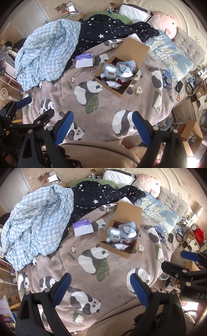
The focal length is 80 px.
Where along the depth axis is the point at (163,206), counting from the camera? No need to be exact. Answer: 537mm
